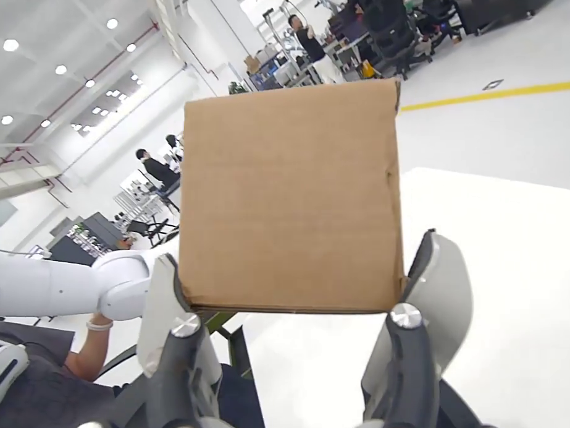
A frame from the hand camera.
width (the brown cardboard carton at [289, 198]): 79 millimeters
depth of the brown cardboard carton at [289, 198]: 103 millimeters
